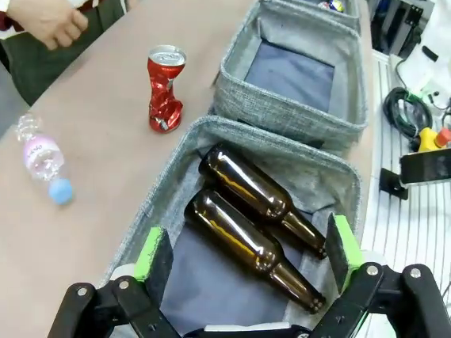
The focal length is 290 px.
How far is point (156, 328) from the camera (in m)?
0.076
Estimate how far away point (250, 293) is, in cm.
30.6
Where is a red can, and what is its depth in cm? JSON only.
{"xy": [165, 89], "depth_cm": 38.3}
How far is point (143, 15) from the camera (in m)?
0.637
